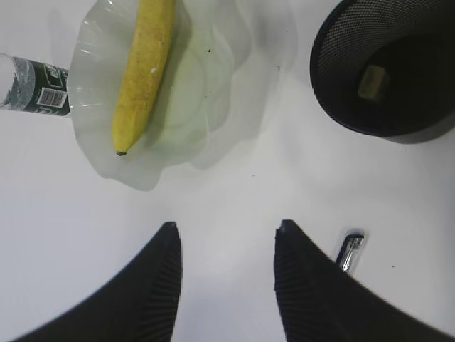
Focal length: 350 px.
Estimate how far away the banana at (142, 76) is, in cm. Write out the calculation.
Physical size ≈ 3.8 cm
Endpoints: (125, 72), (161, 81)
Size in pixels = √((161 − 125)² + (81 − 72)²) = 37 px
Depth = focal length × physical size ÷ size in pixels = 350 × 3.8 ÷ 37 = 35.9 cm
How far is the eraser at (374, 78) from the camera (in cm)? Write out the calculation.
Physical size ≈ 2.4 cm
Endpoints: (367, 100), (379, 66)
Size in pixels = √((379 − 367)² + (100 − 66)²) = 36 px
Depth = focal length × physical size ÷ size in pixels = 350 × 2.4 ÷ 36 = 23.3 cm
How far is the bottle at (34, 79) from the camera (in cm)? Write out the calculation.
Physical size ≈ 5.8 cm
Endpoints: (31, 112), (37, 61)
Size in pixels = √((37 − 31)² + (112 − 61)²) = 51 px
Depth = focal length × physical size ÷ size in pixels = 350 × 5.8 ÷ 51 = 39.8 cm
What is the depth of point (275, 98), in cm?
32.3
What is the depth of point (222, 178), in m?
0.353
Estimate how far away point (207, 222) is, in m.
0.363
